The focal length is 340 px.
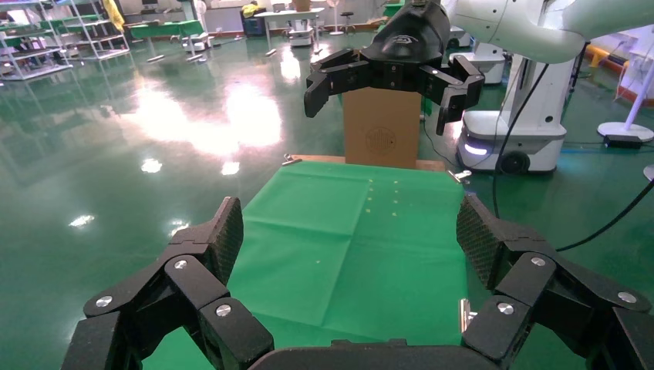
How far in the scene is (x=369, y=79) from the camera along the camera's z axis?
331 mm

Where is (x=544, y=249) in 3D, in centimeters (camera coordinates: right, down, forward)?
(7.3, 2.0, 11.2)

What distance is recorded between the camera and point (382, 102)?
1.709 metres

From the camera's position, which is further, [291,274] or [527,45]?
[291,274]

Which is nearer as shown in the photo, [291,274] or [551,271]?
[551,271]

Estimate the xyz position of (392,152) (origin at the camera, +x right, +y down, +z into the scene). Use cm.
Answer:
(35.3, -20.2, 184.3)

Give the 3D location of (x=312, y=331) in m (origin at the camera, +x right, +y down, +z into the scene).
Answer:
(-0.028, 0.265, 0.620)

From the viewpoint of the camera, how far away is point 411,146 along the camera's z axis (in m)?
1.801

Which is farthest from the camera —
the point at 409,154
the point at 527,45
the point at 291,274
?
the point at 409,154

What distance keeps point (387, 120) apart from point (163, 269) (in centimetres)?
172.4

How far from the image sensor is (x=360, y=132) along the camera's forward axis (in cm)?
182.1

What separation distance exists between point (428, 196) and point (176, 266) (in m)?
0.935

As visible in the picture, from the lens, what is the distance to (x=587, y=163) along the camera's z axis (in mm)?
2343

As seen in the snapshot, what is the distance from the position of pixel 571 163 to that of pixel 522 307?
281.4 cm

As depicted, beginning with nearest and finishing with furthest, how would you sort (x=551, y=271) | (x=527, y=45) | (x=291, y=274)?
1. (x=551, y=271)
2. (x=527, y=45)
3. (x=291, y=274)

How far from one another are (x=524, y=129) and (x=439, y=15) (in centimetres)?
208.6

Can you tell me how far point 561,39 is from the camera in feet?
1.643

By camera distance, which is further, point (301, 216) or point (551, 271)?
point (301, 216)

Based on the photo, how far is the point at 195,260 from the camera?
0.109 meters

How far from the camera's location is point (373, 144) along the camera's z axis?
184.4 cm

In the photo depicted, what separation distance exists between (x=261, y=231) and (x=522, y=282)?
31.09 inches

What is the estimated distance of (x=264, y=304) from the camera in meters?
0.672

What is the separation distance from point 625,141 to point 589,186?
782mm
